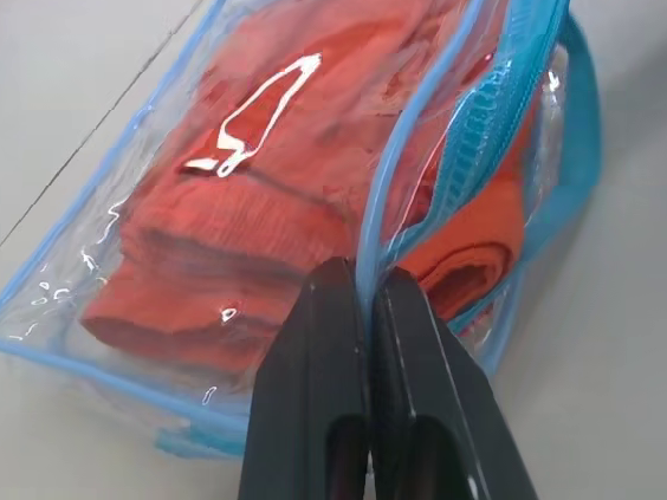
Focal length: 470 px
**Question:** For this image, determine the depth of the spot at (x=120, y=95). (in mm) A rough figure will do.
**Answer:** Around 301 millimetres.

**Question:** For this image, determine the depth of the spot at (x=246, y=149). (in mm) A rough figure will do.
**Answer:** Around 145 millimetres.

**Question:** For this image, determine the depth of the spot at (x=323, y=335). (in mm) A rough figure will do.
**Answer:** Around 67 millimetres.

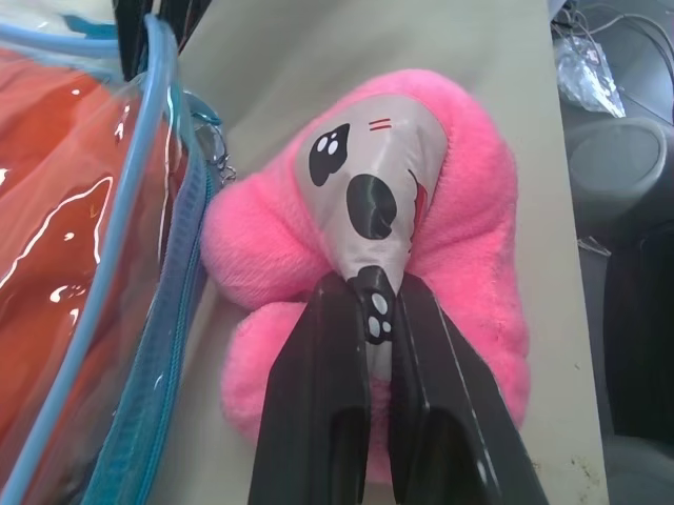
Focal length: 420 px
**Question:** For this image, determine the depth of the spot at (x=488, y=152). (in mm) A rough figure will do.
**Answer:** Around 98 millimetres.

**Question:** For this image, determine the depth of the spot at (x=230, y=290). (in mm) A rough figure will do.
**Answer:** Around 112 millimetres.

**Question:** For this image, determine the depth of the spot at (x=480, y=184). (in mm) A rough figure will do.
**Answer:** Around 98 millimetres.

